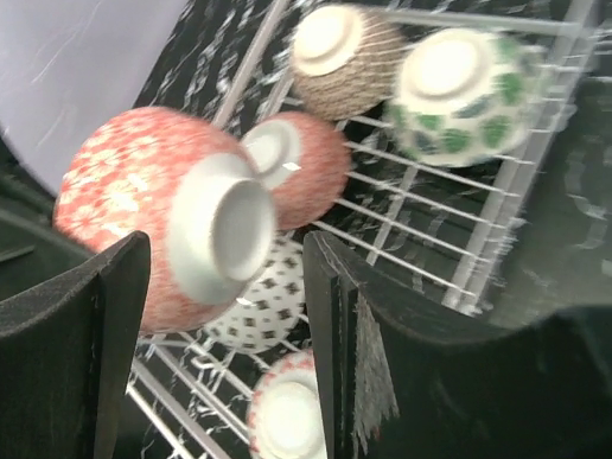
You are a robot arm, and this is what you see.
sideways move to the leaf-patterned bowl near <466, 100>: 164 mm right
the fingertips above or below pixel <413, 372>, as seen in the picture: above
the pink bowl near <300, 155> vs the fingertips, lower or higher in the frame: higher
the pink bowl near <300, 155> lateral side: right
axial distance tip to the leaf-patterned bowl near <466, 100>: 173 mm
